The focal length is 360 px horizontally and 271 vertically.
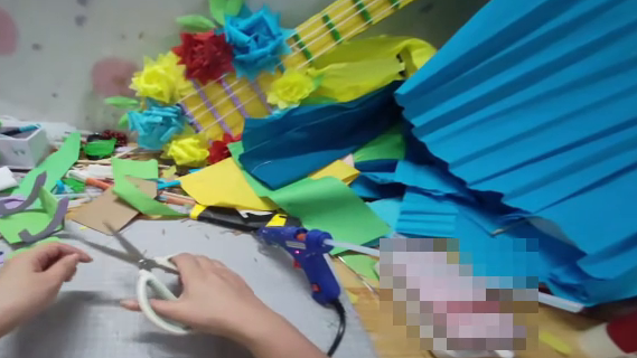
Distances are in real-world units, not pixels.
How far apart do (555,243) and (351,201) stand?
0.748ft

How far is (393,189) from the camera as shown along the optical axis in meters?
0.577

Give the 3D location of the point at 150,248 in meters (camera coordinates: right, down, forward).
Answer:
(-0.191, 0.102, 0.386)

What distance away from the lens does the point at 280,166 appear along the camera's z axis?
0.543 m

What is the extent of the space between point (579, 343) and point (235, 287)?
0.383 m

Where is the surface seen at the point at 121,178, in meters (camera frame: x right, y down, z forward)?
(-0.250, -0.012, 0.438)

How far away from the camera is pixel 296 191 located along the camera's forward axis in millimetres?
487

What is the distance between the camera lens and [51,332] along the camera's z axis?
24.9 cm

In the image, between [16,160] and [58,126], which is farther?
[58,126]

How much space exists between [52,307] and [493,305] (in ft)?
1.412

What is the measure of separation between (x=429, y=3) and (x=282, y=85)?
0.216m

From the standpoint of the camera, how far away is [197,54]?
49.1cm

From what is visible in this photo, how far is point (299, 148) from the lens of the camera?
21.84 inches

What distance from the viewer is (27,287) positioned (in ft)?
0.649

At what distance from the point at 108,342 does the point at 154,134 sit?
393 mm

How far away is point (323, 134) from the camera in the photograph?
56.2 cm

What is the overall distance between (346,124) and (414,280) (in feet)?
0.938

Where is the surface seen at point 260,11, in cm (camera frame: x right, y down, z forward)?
(-7.7, -25.9, 50.5)

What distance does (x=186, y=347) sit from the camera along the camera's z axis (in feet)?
0.944
